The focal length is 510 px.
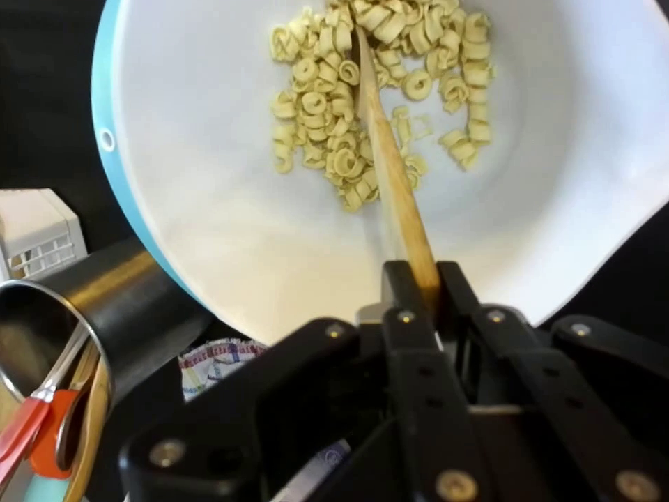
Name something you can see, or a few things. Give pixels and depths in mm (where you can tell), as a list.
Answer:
- metal canister (121, 307): 433 mm
- white bowl (212, 182): 361 mm
- white basket (38, 219): 539 mm
- wooden spoon (396, 182)

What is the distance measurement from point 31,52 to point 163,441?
58.4 cm

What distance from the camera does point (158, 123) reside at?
32.0 centimetres

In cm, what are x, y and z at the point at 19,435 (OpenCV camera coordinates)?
(-25.4, 14.9, 41.2)

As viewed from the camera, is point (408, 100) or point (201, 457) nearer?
point (201, 457)

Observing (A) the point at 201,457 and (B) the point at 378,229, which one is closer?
(A) the point at 201,457

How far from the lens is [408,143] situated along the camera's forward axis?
387 millimetres

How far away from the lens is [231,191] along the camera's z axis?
1.224 feet

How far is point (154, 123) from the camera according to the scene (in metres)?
0.318

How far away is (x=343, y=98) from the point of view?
384 mm

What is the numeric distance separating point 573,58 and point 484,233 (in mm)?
120

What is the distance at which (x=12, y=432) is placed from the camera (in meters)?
0.416

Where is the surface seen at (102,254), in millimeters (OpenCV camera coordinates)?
(-219, 4, 483)

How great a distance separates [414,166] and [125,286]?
0.270m

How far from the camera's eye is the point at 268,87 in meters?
0.382

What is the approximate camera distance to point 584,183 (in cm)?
25.6

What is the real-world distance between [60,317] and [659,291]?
52.1 cm

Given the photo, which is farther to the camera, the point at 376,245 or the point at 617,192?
the point at 376,245
